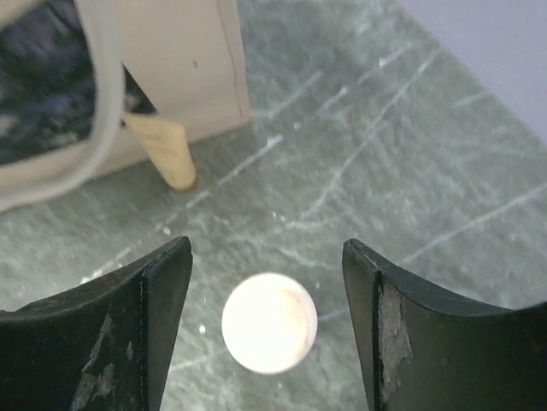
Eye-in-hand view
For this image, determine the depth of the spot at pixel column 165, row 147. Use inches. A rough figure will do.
~11 in

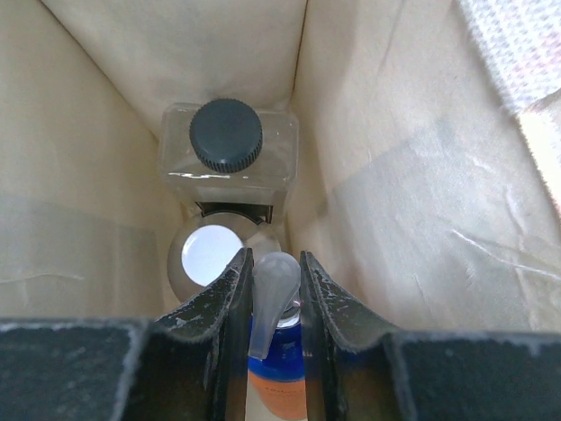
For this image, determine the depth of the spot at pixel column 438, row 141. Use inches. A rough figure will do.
~5 in

